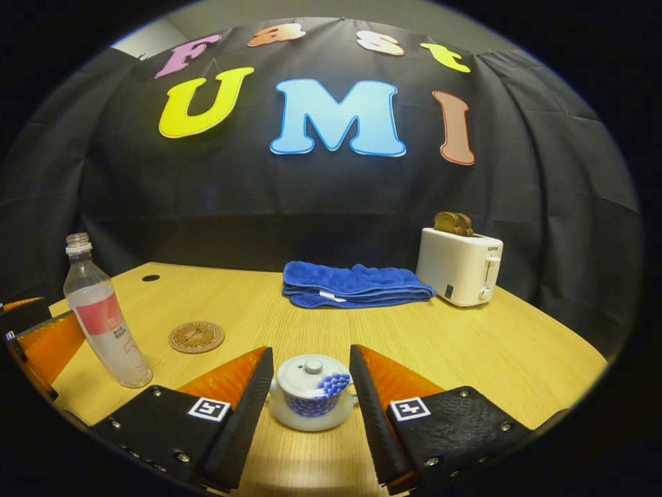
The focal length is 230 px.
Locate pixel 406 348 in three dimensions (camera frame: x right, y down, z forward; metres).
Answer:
(0.115, 0.165, 0.283)

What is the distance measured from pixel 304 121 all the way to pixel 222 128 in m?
0.250

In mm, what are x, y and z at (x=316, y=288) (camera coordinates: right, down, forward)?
(-30, 96, 464)

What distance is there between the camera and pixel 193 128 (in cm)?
46.9

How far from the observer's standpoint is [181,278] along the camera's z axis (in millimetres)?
521

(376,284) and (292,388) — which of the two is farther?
(376,284)

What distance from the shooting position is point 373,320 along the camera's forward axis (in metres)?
0.376

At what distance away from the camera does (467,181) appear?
0.598m

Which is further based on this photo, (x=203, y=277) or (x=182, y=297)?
(x=203, y=277)

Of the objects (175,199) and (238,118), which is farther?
(175,199)

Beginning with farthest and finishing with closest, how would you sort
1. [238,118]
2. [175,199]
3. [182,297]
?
[175,199] → [238,118] → [182,297]

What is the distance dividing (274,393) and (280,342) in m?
0.148

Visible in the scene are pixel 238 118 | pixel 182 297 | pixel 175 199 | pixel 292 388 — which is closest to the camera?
pixel 292 388

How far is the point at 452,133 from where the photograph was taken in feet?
1.834

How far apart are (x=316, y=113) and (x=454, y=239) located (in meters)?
0.532

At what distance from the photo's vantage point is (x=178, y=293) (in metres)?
0.421

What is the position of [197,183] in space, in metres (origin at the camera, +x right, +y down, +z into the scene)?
(-0.396, -0.228, 0.548)

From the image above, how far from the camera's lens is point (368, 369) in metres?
0.106

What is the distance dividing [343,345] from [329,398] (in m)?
0.171

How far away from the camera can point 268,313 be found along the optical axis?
15.12 inches

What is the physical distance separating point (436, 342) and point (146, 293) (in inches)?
24.40

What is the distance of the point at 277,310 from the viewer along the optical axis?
399 millimetres

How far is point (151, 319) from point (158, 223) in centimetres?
44.6
